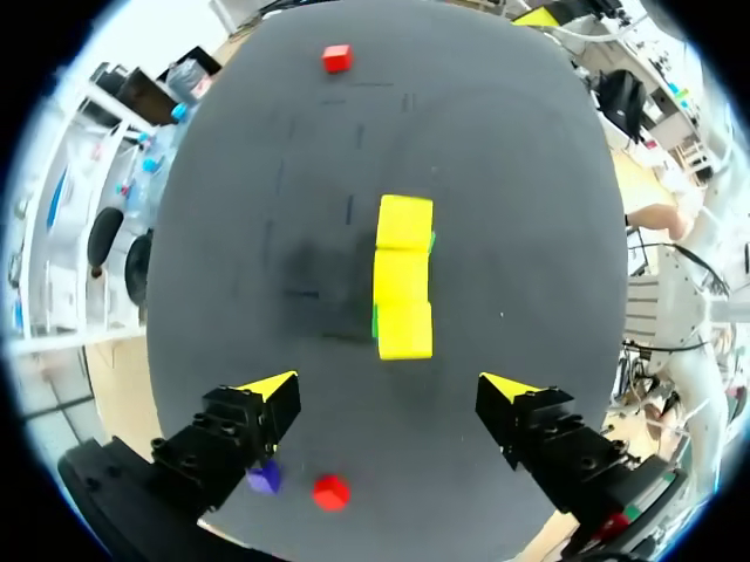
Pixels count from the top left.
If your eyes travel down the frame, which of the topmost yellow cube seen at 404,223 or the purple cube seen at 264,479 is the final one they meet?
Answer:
The purple cube
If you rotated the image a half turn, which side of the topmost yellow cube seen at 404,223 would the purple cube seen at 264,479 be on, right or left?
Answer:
Right
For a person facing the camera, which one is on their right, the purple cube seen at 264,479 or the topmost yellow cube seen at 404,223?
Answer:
The purple cube
